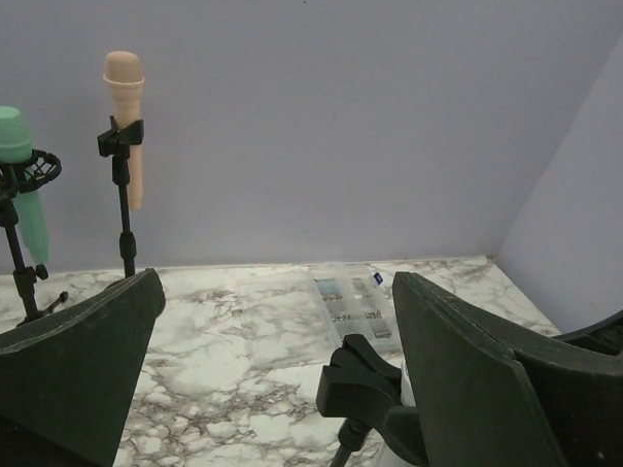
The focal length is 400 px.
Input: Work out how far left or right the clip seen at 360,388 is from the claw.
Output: Roughly 0.050 m right for the clip seen at 360,388.
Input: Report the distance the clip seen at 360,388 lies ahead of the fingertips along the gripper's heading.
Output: 0.011 m ahead.
